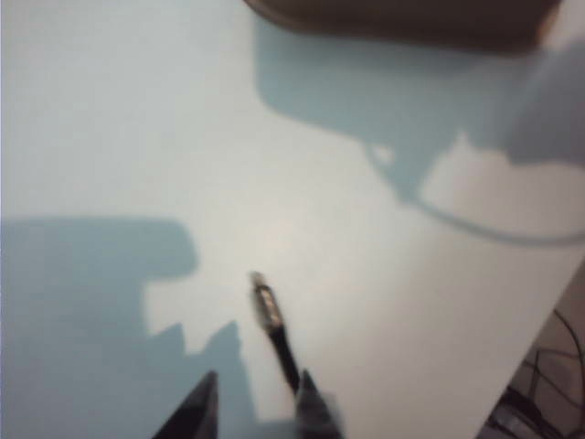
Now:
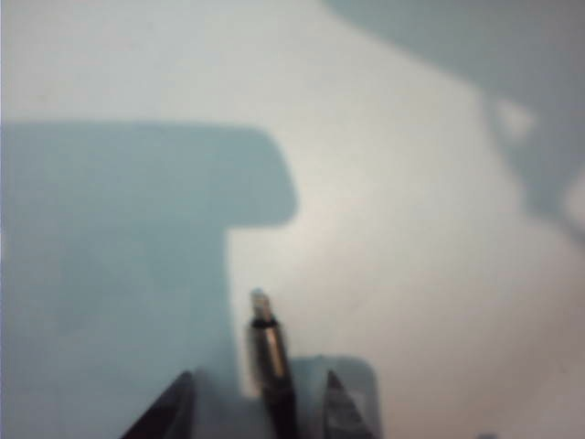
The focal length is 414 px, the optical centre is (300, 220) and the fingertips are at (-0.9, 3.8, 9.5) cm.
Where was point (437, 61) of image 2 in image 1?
[333, 127]
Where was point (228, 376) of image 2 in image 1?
[244, 324]
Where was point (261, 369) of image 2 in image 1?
[262, 314]
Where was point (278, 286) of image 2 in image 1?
[264, 268]
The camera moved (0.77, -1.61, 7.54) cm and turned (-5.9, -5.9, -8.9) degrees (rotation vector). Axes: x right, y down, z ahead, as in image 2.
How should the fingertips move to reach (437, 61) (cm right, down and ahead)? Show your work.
Same point in image 1: (333, 127)
Lens distortion: small
Corrected for the turn = (333, 127) rotated by (5.9, 5.9, 8.9) degrees = (396, 89)
Disparity in x = 396 - 437 = -41 px
Pixels from centre = 396 - 300 = 96 px
Depth = (focal length * move right - pixels from centre * move ahead) / disparity = (414 * 0.77 - 96 * 7.54) / (-41) = (318.78 - 723.84) / (-41) = -405.06 / (-41) = 9.9 cm
Right of the camera = (x - centre x) * depth / focal length = (437 - 300) * 9.9 / 414 = 3.3 cm
Down from the camera = (y - centre y) * depth / focal length = (61 - 220) * 9.9 / 414 = -3.8 cm
Offset = (right, down, depth) - fingertips = (3.3, -3.8, 9.9) - (-0.9, 3.8, 9.5) = (4.2, -7.6, 0.4) cm
If I closed now, would that point be between the fingertips? no
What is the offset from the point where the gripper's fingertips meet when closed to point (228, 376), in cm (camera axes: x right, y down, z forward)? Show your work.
Same point in image 1: (244, 324)
Lens distortion: small
Corrected for the turn = (244, 324) rotated by (5.9, 5.9, 8.9) degrees = (276, 273)
Disparity in y = 273 - 376 = -103 px
Pixels from centre = 273 - 220 = 53 px
Depth = (focal length * move down - pixels from centre * move ahead) / disparity = (414 * (-1.61) - 53 * 7.54) / (-103) = (-666.54 - 399.62) / (-103) = -1066.16 / (-103) = 10.4 cm
Right of the camera = (x - centre x) * depth / focal length = (228 - 300) * 10.4 / 414 = -1.8 cm
Down from the camera = (y - centre y) * depth / focal length = (376 - 220) * 10.4 / 414 = 3.9 cm
Offset = (right, down, depth) - fingertips = (-1.8, 3.9, 10.4) - (-0.9, 3.8, 9.5) = (-0.9, 0.1, 0.9) cm
If I closed now, would that point be between the fingertips? maybe
